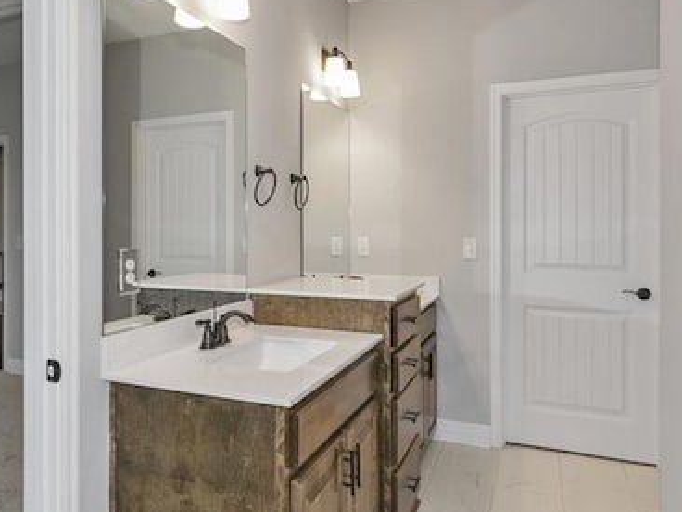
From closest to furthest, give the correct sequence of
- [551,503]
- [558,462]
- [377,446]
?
[377,446] → [551,503] → [558,462]

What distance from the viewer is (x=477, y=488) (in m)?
2.87

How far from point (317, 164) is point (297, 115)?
0.33m

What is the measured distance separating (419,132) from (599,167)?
993 millimetres

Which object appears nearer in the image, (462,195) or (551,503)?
(551,503)

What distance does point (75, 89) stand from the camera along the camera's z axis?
4.62 feet

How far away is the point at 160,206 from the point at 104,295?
47cm

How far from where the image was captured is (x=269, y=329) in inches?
88.7

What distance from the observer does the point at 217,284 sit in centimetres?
215

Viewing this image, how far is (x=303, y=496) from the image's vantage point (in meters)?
1.43

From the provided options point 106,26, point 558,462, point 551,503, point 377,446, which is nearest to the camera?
point 106,26

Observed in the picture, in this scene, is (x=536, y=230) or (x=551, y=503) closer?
(x=551, y=503)

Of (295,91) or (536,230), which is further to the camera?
(536,230)

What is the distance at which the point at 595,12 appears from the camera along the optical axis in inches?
128

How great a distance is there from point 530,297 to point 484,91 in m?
1.22

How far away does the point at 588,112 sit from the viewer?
3.33 metres

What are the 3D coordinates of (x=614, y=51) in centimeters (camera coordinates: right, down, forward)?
(142, -109, 322)

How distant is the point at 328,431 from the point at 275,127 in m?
1.55

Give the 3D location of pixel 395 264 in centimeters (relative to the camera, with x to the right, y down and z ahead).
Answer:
(32, 5, 358)

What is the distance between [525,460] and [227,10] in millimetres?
2759

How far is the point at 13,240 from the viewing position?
15.6ft

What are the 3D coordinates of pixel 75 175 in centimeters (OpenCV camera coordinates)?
(-70, -21, 140)

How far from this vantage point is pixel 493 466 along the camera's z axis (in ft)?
10.4
